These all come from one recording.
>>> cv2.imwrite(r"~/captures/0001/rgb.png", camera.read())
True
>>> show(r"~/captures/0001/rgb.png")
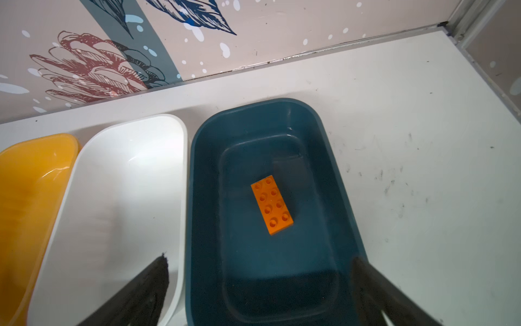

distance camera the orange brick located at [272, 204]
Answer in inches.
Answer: 9.0 inches.
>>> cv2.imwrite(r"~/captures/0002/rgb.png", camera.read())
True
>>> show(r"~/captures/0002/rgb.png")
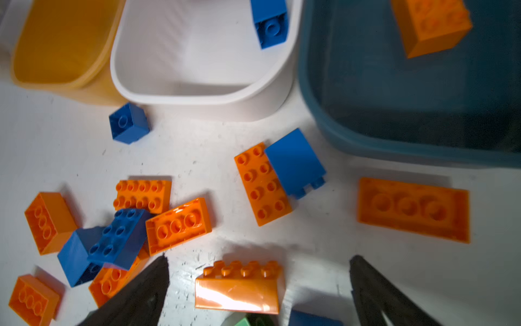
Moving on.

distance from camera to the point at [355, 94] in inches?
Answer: 6.2 inches.
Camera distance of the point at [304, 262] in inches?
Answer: 5.9 inches.
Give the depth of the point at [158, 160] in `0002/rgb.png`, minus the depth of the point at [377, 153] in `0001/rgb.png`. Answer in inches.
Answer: -1.9 inches.
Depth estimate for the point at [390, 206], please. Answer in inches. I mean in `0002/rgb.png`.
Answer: 5.1 inches.
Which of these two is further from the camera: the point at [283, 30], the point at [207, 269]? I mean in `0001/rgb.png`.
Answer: The point at [283, 30].
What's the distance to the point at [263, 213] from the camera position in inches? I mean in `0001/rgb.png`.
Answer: 8.9 inches.
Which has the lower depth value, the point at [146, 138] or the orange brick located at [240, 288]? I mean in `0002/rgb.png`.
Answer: The orange brick located at [240, 288].
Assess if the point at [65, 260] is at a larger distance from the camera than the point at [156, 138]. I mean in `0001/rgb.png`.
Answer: No.
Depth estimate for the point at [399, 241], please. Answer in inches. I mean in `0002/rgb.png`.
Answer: 5.3 inches.
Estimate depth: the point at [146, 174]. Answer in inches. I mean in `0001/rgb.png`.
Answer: 11.7 inches.
